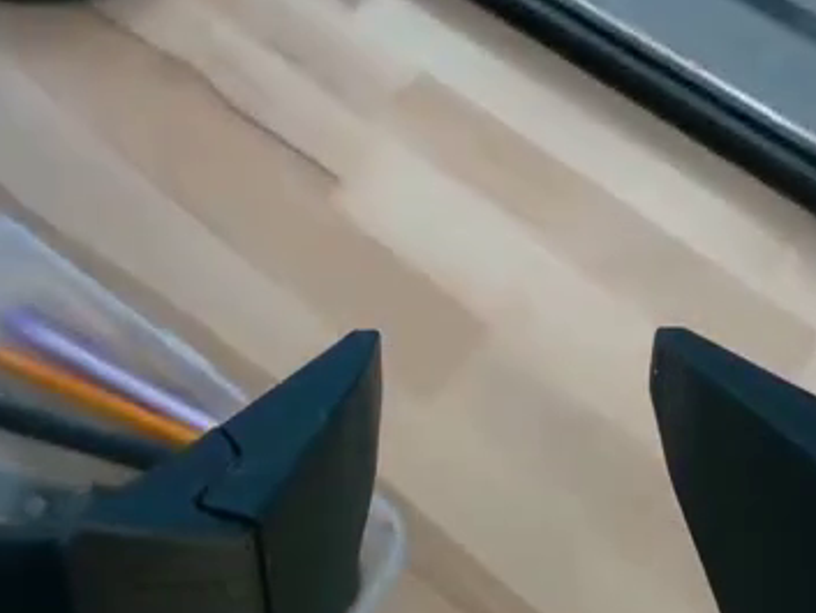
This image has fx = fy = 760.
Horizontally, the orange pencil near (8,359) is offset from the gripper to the left.
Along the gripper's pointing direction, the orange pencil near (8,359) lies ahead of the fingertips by 6.5 inches.
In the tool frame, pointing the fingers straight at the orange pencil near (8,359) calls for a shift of 7.5 inches left and 3.6 inches down.
